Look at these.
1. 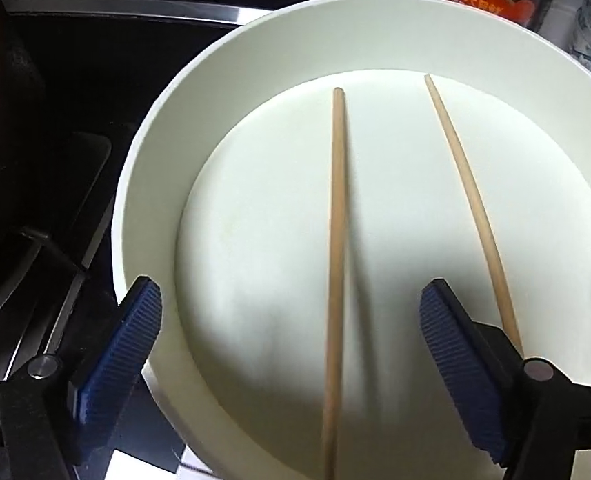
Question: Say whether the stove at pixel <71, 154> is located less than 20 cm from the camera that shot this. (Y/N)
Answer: N

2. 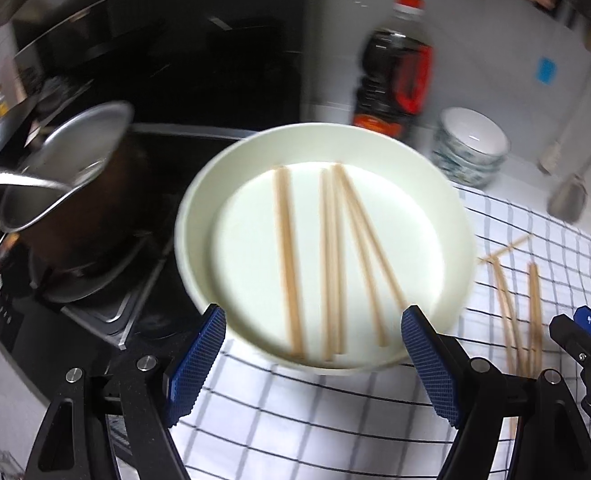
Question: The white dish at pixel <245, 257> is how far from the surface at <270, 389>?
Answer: 13.5 cm

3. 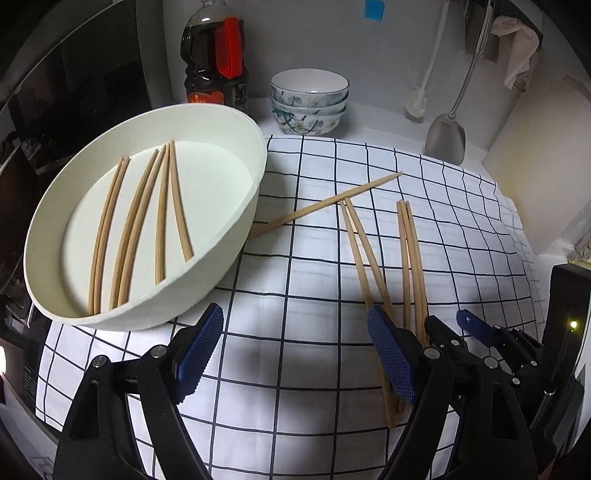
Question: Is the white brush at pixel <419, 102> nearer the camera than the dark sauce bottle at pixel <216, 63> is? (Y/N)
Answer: N

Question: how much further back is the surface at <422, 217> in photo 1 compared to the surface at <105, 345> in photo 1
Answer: 14.4 cm

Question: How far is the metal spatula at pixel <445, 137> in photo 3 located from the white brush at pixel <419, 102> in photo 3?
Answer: 8.9 cm

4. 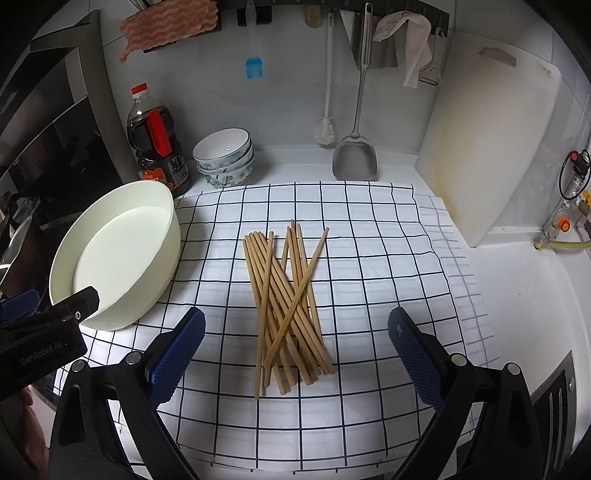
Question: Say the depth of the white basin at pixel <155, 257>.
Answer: 24.2 cm

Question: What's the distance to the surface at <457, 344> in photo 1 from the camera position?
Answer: 9.2 cm

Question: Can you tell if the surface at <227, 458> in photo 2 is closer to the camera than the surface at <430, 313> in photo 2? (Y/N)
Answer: Y

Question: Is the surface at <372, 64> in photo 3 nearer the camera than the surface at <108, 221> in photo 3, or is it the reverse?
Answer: The surface at <108, 221> in photo 3

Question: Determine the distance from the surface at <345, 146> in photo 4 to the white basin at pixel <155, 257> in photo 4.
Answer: 37.8 cm

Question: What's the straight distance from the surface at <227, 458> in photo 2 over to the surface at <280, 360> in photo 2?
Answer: 12.7 cm

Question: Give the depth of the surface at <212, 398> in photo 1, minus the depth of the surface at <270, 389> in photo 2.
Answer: -4.7 cm

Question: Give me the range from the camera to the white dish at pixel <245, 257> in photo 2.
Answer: 28.5 cm

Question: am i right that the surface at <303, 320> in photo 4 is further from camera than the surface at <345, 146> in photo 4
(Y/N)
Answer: N

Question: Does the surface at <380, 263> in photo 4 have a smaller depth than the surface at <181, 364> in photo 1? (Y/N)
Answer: N

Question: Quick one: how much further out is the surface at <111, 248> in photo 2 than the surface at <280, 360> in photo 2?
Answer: 6.4 cm

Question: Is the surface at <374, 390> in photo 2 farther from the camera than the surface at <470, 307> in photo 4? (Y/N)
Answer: N

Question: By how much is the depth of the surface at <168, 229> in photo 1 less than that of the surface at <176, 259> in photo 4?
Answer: 10.5 cm

